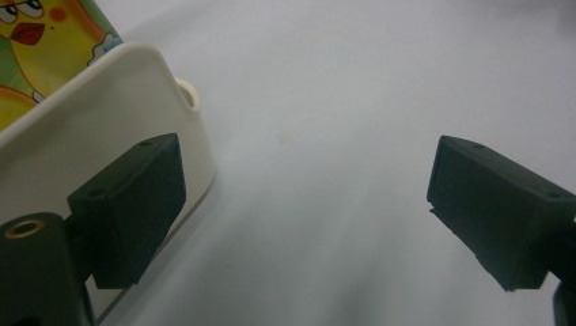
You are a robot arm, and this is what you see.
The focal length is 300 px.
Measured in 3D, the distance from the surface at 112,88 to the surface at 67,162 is 0.022m.
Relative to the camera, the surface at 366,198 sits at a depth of 0.149m.
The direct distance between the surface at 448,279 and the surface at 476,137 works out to 0.086m.
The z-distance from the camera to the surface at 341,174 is 0.159m.
